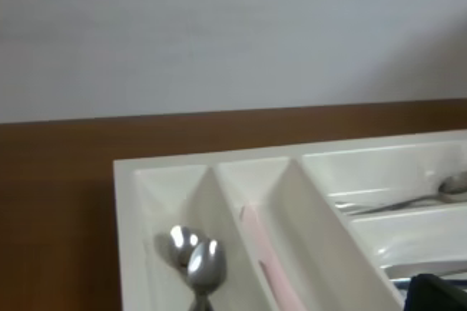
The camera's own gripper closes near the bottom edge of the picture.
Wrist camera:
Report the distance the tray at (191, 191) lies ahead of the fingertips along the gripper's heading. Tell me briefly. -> Around 30.5 cm to go.
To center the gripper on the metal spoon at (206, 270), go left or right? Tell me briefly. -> Right, as far as I can tell.
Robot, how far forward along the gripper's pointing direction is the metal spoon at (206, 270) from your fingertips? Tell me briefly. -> The metal spoon at (206, 270): 20.8 cm.
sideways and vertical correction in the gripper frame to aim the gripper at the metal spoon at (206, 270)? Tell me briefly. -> Move 1.5 cm to the right and 17.9 cm down.
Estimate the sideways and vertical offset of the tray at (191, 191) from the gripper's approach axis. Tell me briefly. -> Move 0.3 cm to the right and 16.9 cm down.
